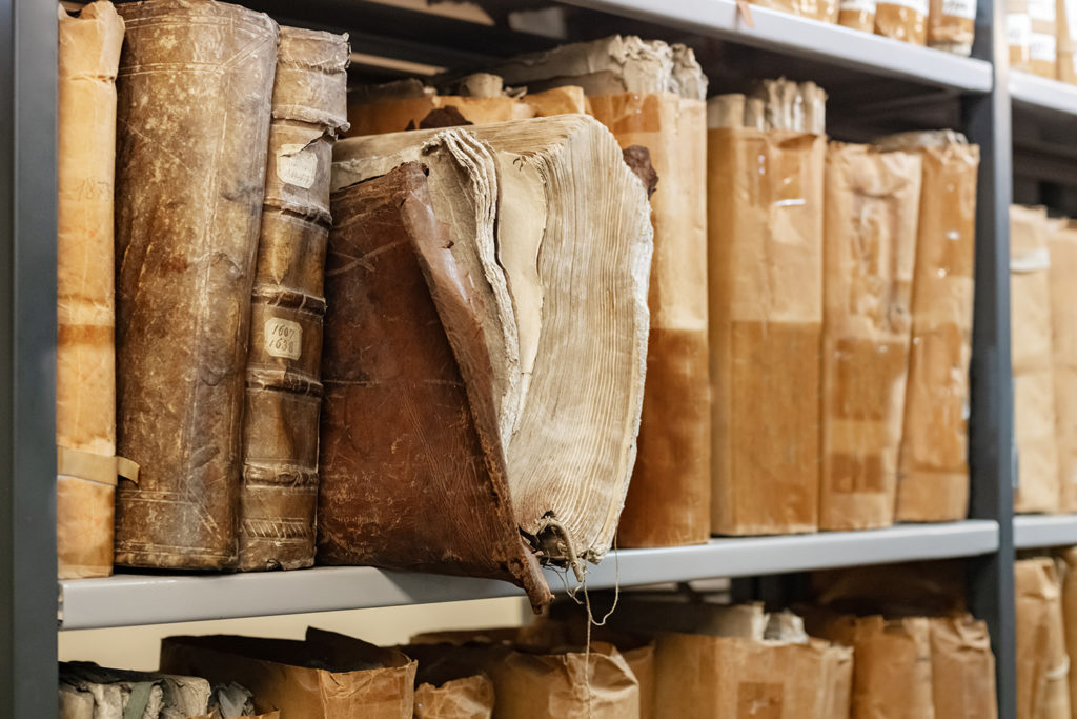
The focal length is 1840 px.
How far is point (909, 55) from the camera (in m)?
1.602
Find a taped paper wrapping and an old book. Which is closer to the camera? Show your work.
Taped paper wrapping: at (672, 322), depth ~ 143.1 cm
Old book: at (290, 307), depth ~ 122.0 cm
Compare the depths: 122.0 < 143.1
Closer to the camera: old book
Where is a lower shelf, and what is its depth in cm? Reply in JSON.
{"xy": [428, 591], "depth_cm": 126.6}
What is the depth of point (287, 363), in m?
1.218
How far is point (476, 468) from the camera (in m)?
1.183
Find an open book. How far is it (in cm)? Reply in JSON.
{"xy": [508, 344], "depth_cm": 120.7}
